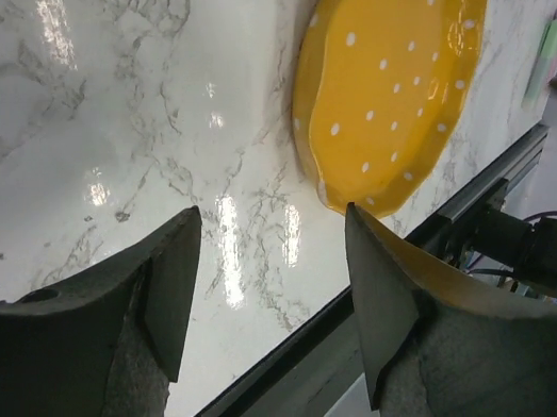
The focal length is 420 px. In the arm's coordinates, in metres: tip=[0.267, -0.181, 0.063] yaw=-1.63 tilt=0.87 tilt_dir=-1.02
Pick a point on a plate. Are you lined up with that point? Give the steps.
Plate: pixel (391, 49)
Spot straight below the gripper: (184, 167)
Error right in the picture ≈ 0.143 m
Error up in the picture ≈ 0.037 m
Picture right, in the arm's axes = (cos(yaw), sin(yaw)) = (cos(-1.63), sin(-1.63)) = (-0.059, -0.998)
Picture up, in the arm's axes = (-sin(yaw), cos(yaw)) = (0.998, -0.059)
Move = error right × picture right + error up × picture up = 0.143 × (-0.059, -0.998) + 0.037 × (0.998, -0.059) = (0.028, -0.145) m
Goal = tip + move = (0.267, -0.181) + (0.028, -0.145) = (0.295, -0.326) m
Length of the move = √(0.028² + (-0.145)²) = 0.148 m
Lined up (within 0.02 m)? 0.148 ≥ 0.02, so no
